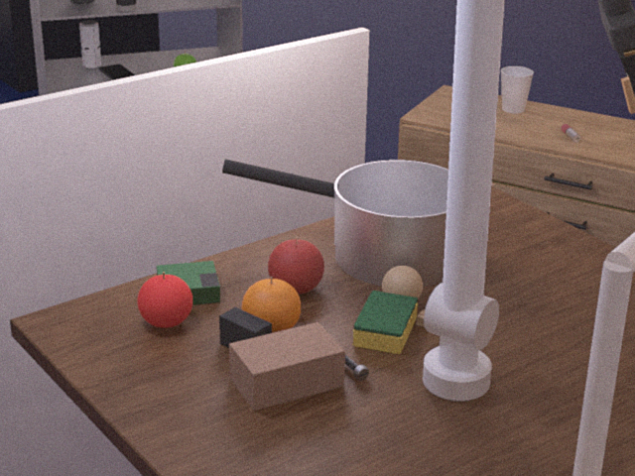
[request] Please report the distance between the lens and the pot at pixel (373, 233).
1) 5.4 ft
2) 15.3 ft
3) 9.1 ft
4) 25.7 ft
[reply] 1
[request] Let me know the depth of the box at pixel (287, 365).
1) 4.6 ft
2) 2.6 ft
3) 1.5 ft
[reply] 1
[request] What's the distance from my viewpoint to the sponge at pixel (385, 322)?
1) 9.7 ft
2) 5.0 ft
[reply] 2
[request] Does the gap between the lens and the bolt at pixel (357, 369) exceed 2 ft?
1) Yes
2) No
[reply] 1
